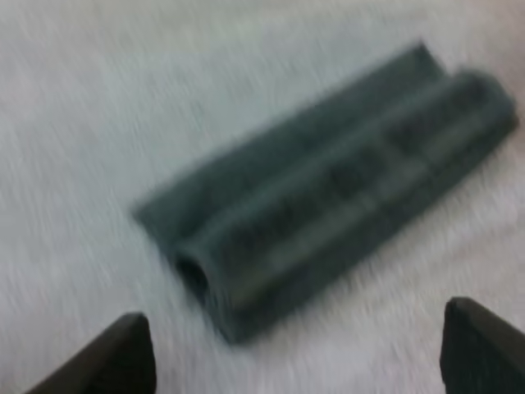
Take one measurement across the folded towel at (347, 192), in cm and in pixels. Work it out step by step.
Actual span: about 11.7 cm
Endpoints: (291, 115), (383, 241)
Apparent span = sqrt((383 - 291)^2 + (241 - 115)^2) = 156 px
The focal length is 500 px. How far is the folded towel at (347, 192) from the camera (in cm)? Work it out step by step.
Depth = focal length * actual span / apparent span = 500 * 11.7 / 156 = 37.5 cm
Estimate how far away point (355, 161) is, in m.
0.38
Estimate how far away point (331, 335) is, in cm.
33.2
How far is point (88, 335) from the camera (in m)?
0.30
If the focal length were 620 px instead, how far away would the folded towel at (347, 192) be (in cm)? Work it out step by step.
Depth = focal length * actual span / apparent span = 620 * 11.7 / 156 = 46.5 cm
